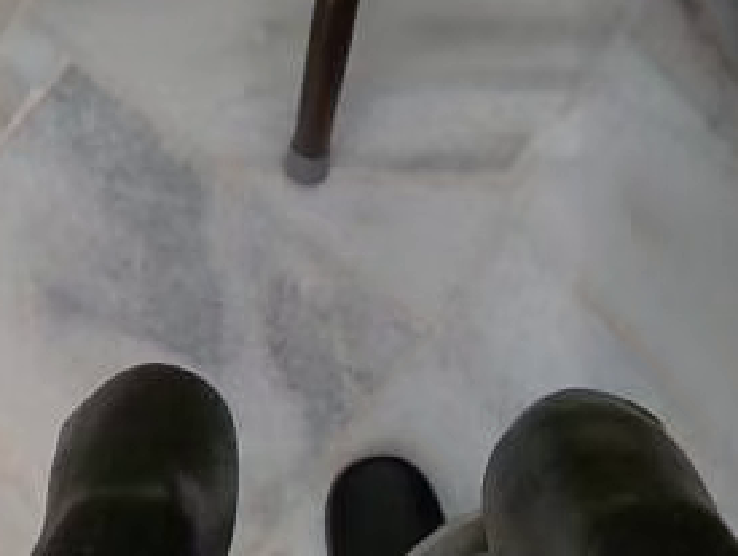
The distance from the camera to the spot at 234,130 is 653mm.
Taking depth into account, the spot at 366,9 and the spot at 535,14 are 101mm apart.
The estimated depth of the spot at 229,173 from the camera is 649mm.
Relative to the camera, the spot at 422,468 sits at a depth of 634mm.
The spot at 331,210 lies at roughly 650mm from the camera.
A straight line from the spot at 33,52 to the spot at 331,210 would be 203mm long.
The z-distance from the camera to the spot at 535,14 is 674mm.
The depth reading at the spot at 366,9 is 665mm.
